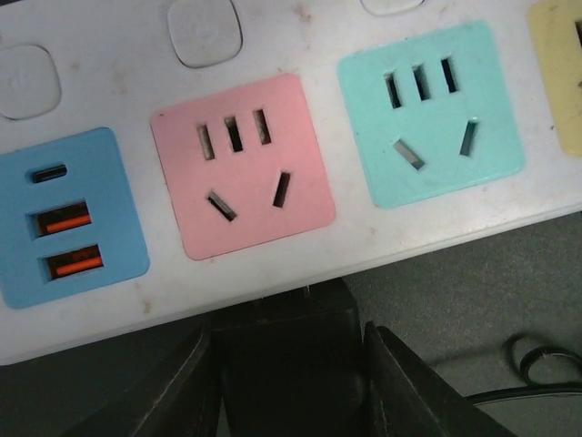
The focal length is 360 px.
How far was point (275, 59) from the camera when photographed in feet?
0.24

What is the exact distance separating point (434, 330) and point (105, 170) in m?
0.10

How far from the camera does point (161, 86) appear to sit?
7.6 centimetres

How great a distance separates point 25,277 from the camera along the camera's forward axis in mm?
77

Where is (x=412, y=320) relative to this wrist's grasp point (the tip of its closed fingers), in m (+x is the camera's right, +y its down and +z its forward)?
(0.036, -0.003, 0.013)

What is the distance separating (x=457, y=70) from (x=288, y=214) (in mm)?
47

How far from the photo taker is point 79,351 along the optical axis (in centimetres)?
11.1

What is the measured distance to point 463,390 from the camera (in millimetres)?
111

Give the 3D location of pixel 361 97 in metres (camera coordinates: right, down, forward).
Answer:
(0.015, -0.026, 0.076)

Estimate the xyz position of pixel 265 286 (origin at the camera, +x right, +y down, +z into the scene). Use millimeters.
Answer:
(-6, 14, 78)

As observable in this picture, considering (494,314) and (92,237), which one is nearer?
(92,237)

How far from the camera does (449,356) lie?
0.11 meters

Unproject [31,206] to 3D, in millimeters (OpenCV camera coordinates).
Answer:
(-57, -3, 76)

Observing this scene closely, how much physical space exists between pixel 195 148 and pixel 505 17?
0.07m

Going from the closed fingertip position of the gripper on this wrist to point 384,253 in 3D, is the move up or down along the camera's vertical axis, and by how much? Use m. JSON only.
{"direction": "up", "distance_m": 0.026}

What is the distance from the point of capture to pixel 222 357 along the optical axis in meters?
0.08

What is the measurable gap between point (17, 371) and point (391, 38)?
0.467 ft

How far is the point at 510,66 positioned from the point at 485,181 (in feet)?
0.08

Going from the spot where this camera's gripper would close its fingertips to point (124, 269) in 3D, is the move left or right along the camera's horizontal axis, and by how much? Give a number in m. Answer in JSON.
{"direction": "left", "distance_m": 0.037}

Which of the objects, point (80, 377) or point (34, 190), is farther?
point (80, 377)

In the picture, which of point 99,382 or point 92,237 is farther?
point 99,382

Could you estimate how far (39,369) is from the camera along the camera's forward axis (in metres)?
0.11

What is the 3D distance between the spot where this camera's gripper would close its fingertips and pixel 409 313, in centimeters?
3.8

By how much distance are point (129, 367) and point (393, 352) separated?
8.3 cm

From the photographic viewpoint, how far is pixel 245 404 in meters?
0.08
